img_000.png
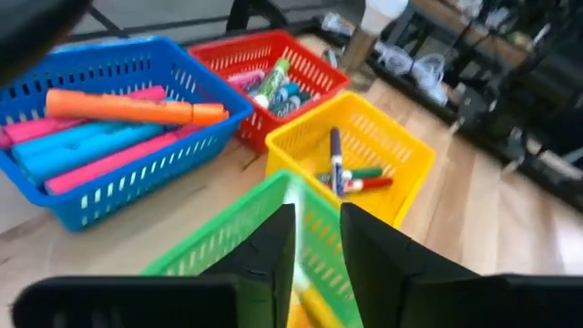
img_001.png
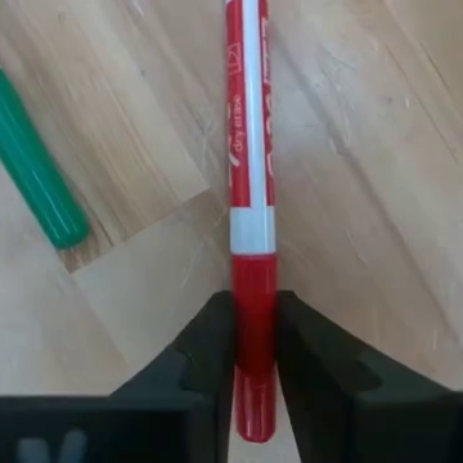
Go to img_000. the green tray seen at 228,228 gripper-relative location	1.9 in to the left, 1.4 in down and 2.1 in forward
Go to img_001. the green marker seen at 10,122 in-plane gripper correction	2.2 in to the left and 1.8 in up
